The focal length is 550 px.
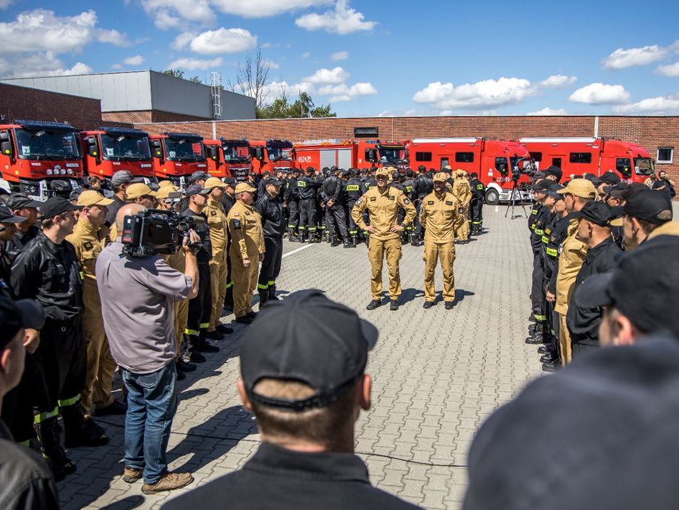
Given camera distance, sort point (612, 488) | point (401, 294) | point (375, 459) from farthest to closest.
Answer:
1. point (401, 294)
2. point (375, 459)
3. point (612, 488)

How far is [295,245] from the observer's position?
623 inches

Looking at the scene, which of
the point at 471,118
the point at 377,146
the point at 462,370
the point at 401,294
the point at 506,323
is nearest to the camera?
the point at 462,370

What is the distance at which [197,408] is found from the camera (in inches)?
224

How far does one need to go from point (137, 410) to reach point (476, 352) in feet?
14.9

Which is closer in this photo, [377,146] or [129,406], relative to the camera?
[129,406]

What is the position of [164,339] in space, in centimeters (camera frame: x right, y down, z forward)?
(-127, 62, 410)

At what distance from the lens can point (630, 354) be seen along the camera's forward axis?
0.72 meters

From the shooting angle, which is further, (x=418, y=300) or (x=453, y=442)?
(x=418, y=300)

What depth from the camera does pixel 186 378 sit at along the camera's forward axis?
650 centimetres

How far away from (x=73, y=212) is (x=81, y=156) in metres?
14.4

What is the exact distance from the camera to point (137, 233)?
381 cm

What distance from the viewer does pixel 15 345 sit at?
2.11 metres

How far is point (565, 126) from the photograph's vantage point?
33.4 metres

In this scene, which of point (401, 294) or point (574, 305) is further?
point (401, 294)

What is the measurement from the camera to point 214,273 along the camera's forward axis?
25.5 feet

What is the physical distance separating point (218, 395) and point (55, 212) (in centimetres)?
253

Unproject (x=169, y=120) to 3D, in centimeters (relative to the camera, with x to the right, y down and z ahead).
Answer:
(-1389, -1095, 4640)

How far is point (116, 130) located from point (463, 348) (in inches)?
617

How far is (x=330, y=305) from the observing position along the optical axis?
5.35ft

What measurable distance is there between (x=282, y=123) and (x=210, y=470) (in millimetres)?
36546

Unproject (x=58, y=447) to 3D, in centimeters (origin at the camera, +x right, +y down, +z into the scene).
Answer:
(-219, 151, 444)

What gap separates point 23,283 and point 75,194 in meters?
5.37
